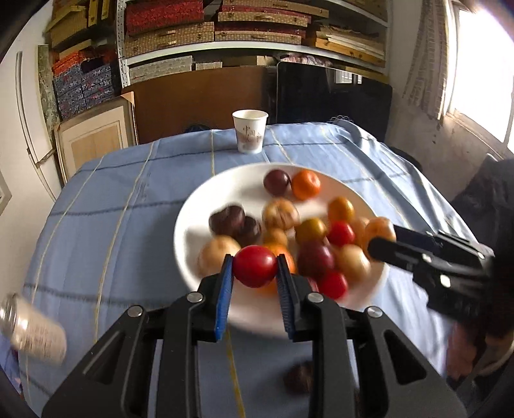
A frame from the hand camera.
If the gripper always grabs whichever remaining object is closest to the camera, would it grab the small red tomato at (254, 266) earlier than the paper cup?
yes
In image coordinates where y increases downward, which object has the bigger y value: the paper cup or the small red tomato at (254, 266)?
the small red tomato
